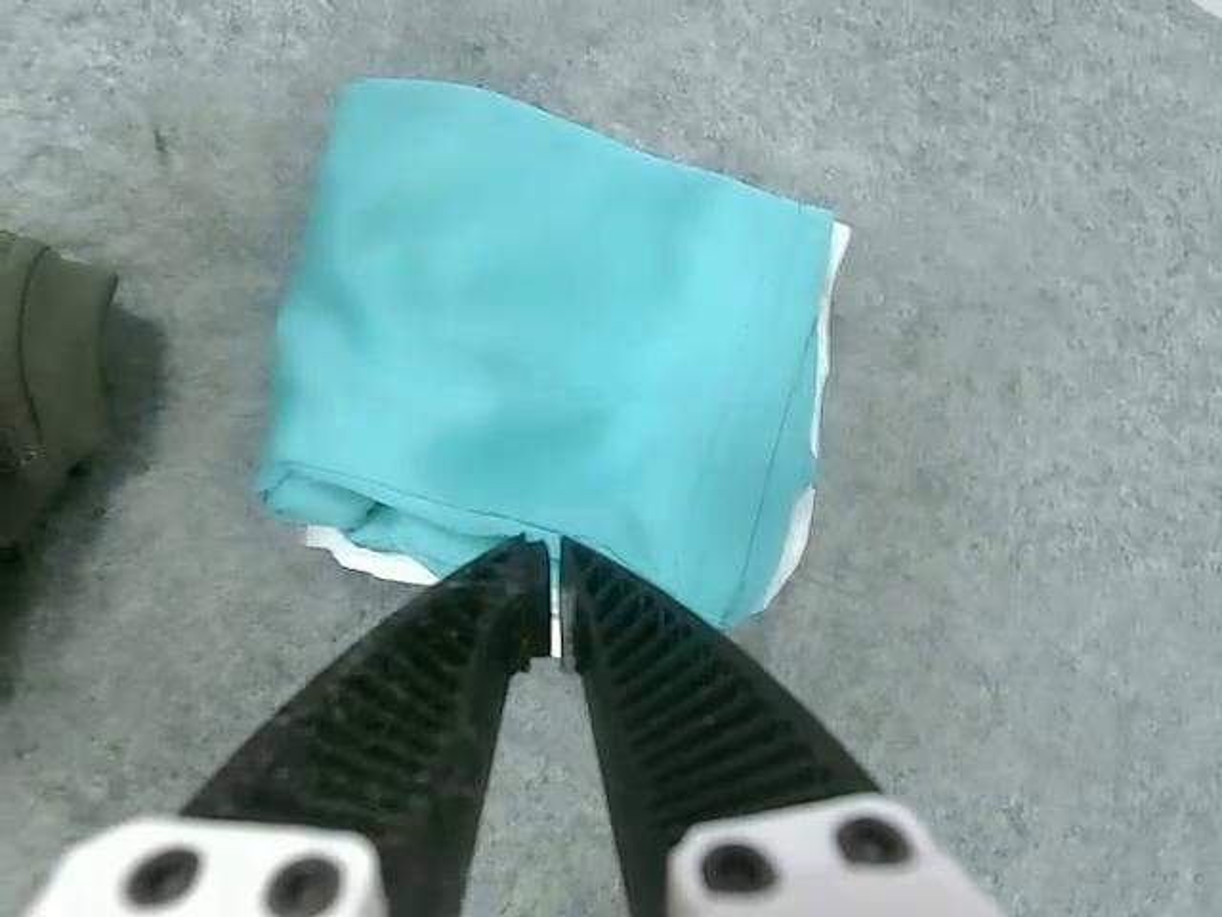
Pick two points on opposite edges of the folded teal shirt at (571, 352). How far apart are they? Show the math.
Actual span ≈ 16.9 cm
Endpoints: (282, 299), (819, 398)
Span in pixels = √((819 − 282)² + (398 − 299)²) = 546 px
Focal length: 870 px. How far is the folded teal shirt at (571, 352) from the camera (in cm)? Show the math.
Depth = focal length × actual span ÷ span in pixels = 870 × 16.9 ÷ 546 = 26.9 cm
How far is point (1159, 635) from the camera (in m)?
0.373
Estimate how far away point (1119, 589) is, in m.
0.368
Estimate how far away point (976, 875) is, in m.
0.337
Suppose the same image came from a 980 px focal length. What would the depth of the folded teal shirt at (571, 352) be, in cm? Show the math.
Depth = focal length × actual span ÷ span in pixels = 980 × 16.9 ÷ 546 = 30.3 cm
